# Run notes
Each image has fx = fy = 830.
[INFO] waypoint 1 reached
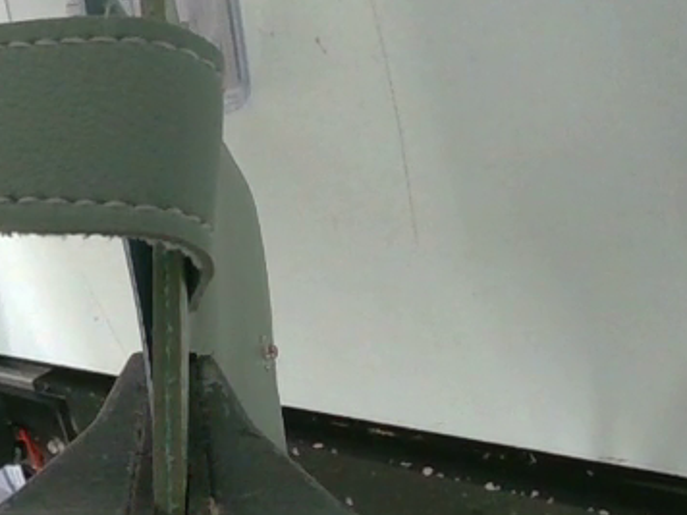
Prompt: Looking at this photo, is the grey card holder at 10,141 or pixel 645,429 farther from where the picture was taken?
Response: That's pixel 645,429.

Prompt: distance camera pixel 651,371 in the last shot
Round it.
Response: Its depth is about 0.33 metres.

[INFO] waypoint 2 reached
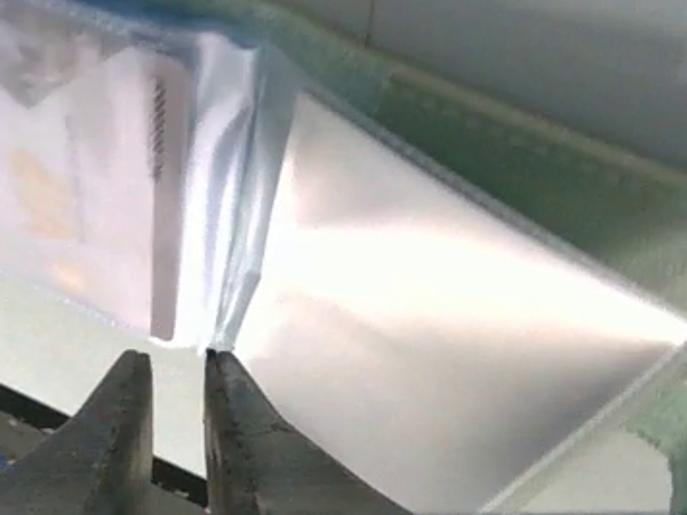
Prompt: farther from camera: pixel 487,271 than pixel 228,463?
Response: yes

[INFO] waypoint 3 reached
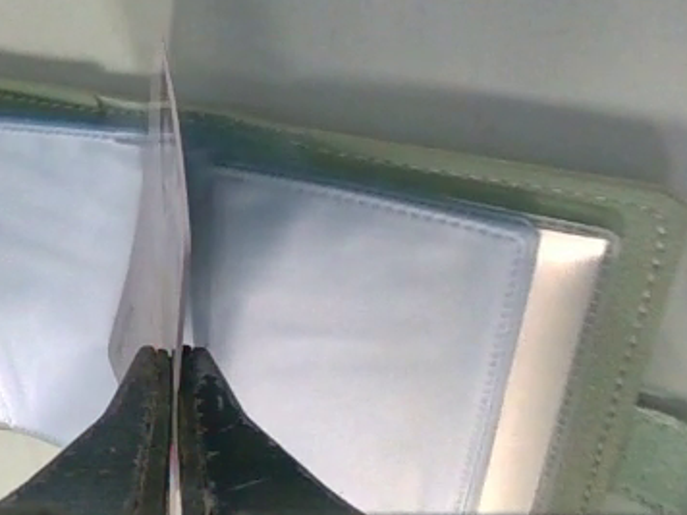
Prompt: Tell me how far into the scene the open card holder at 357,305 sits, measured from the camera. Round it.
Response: That's 0.15 metres.

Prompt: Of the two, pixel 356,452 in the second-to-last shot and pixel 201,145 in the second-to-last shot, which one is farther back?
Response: The farther one is pixel 356,452 in the second-to-last shot.

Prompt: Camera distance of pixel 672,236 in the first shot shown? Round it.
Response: Looks like 0.31 metres.

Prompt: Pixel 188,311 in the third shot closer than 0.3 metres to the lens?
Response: yes

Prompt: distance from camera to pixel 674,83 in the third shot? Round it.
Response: Depth: 0.13 metres.

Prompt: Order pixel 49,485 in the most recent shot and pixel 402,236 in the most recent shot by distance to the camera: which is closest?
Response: It looks like pixel 49,485 in the most recent shot is nearer.

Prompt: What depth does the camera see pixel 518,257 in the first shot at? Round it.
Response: It's about 0.34 metres away.

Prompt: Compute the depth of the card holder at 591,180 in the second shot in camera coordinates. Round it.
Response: Maybe 0.12 metres.

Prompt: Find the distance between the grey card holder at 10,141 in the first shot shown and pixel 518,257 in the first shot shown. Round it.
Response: I'd say 0.28 metres.

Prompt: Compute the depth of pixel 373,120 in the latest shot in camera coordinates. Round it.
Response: Roughly 0.14 metres from the viewpoint.

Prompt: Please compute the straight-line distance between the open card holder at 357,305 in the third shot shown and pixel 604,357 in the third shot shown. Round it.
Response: About 0.04 metres apart.

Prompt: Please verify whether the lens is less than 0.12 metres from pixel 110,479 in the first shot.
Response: yes

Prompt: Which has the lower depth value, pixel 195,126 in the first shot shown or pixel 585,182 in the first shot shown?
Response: Pretty sure it's pixel 195,126 in the first shot shown.

